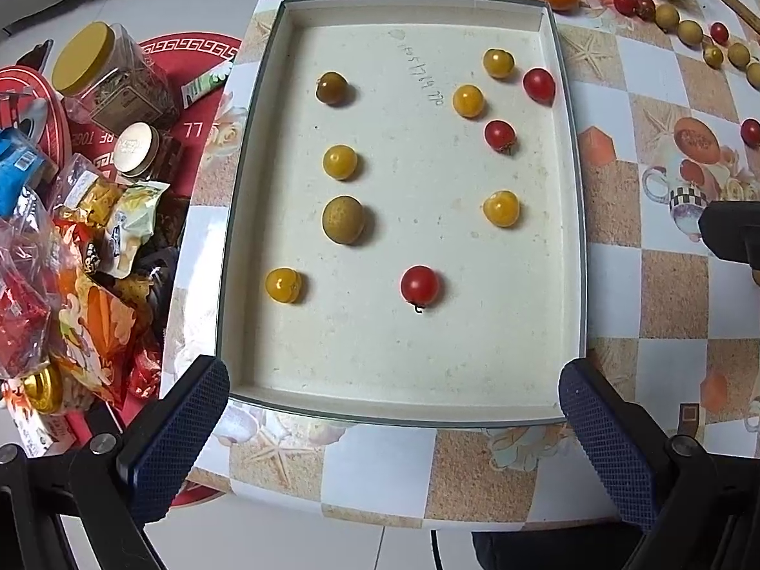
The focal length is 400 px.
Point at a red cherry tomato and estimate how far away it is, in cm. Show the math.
Pixel: (418, 285)
Endpoints: (405, 271), (433, 299)
Size in pixels = √((433 - 405)² + (299 - 271)²) = 40 px
Actual size ≈ 2.2 cm
Distance from the camera = focal length × actual size / size in pixels = 400 × 2.2 / 40 = 22.0 cm
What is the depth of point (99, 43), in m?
0.346
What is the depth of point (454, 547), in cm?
68.6
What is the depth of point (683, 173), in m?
0.245
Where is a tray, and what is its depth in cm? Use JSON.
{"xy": [482, 357], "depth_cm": 23.0}
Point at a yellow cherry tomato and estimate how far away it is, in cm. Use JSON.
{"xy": [282, 282], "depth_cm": 23.2}
